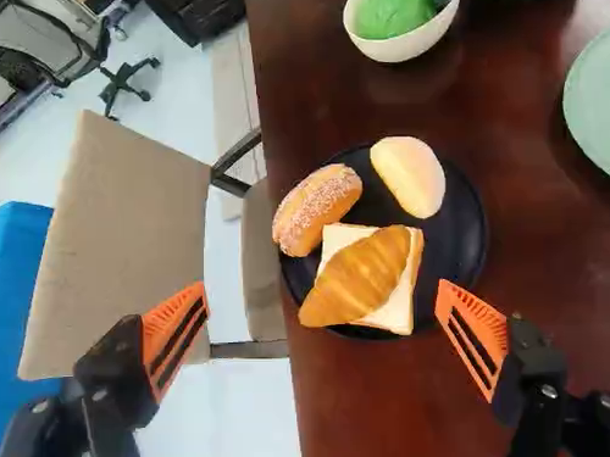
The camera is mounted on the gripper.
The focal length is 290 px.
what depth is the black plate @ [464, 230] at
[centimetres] 31.1 centimeters.
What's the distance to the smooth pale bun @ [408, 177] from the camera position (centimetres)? 31.1 centimeters.
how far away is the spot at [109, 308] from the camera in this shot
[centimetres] 51.2 centimeters.
